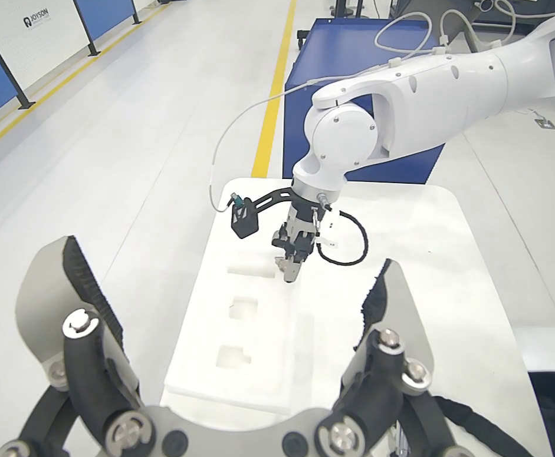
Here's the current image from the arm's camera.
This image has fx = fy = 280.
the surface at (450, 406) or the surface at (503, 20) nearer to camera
The surface at (450, 406)

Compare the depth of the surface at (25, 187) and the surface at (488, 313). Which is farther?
The surface at (25, 187)

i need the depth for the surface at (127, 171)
1.82 m

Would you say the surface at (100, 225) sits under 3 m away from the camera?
Yes

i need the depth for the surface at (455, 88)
0.34 m

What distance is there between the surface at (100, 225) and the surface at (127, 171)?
0.50 m

